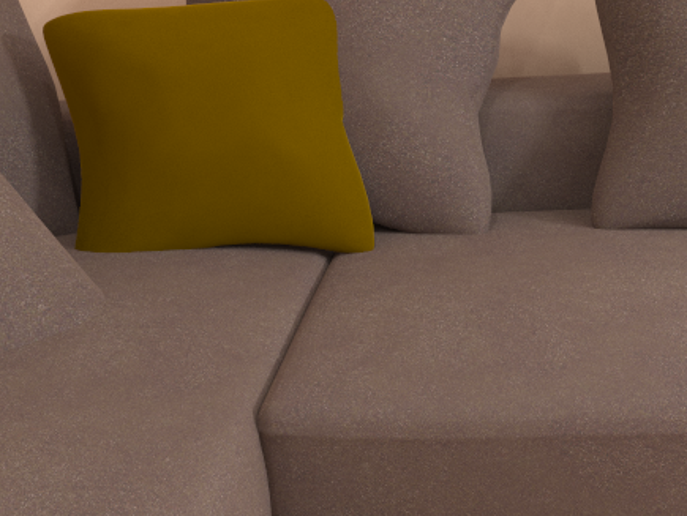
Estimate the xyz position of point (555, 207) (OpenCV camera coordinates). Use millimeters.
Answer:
(419, -100, 2760)

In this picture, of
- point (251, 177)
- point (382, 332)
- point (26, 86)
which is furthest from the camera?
point (26, 86)

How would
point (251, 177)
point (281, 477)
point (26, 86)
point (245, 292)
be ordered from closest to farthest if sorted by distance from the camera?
point (281, 477)
point (245, 292)
point (251, 177)
point (26, 86)

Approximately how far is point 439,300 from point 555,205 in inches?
25.7

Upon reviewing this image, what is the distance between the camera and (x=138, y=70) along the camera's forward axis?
256cm

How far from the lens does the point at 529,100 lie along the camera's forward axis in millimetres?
2719

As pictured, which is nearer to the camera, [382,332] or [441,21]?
[382,332]

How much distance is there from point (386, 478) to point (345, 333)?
31 centimetres

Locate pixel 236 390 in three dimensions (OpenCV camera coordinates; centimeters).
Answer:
(-15, 19, 196)

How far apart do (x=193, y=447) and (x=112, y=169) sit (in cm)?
92

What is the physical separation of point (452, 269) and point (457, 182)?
0.28 meters

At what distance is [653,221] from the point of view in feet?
8.17

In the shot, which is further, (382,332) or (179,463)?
(382,332)

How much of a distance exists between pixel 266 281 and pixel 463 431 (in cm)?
65

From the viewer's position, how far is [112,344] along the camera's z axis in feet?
6.87

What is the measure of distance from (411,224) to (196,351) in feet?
2.20

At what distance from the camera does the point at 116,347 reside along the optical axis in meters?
2.08

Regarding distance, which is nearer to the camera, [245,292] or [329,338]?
[329,338]

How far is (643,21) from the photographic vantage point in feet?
8.29

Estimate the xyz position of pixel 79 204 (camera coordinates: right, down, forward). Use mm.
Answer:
(-541, -110, 2893)

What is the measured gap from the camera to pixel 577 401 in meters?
1.84

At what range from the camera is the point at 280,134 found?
2.52 meters

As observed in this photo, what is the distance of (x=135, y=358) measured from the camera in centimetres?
205
